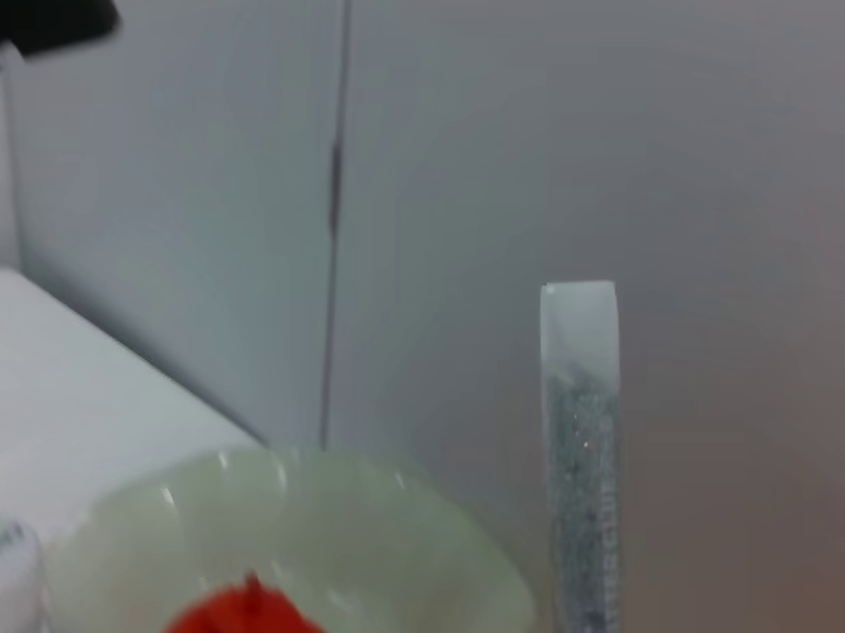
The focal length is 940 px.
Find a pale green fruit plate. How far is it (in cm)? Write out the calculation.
Position in the image: (373, 554)
Edges: (56, 541), (491, 541)
Size in pixels = 491 - 56 = 435 px
Physical size: about 20.1 cm
Depth = focal length * physical size / size in pixels = 940 * 20.1 / 435 = 43.4 cm
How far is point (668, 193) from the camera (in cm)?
35.8
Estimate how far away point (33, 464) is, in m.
0.566
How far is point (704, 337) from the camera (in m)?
0.362
